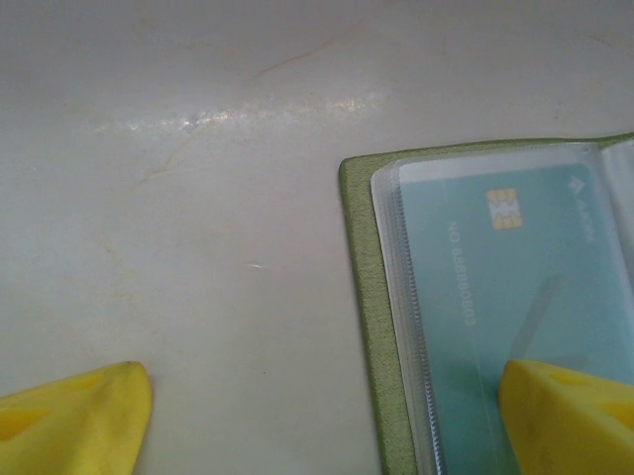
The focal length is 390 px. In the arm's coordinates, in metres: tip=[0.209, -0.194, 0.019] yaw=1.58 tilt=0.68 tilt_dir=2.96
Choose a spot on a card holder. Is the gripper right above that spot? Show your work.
Card holder: pixel (366, 297)
Where the gripper would land: (319, 377)
Offset right in the picture ~ 0.012 m
Offset up in the picture ~ 0.021 m
Picture right, in the arm's axes = (cos(yaw), sin(yaw)) = (cos(1.58), sin(1.58)) = (-0.009, 1.000)
Picture up, in the arm's axes = (-sin(yaw), cos(yaw)) = (-1.000, -0.009)
Move = offset right * picture right + offset up * picture up = 0.012 * (-0.009, 1.000) + 0.021 * (-1.000, -0.009) = (-0.021, 0.012) m
Target = tip + move = (0.209, -0.194) + (-0.021, 0.012) = (0.188, -0.182) m
Length of the move = sqrt((-0.021)**2 + 0.012**2) = 0.024 m
Lined up (within 0.02 m)? 0.024 >= 0.02, so no
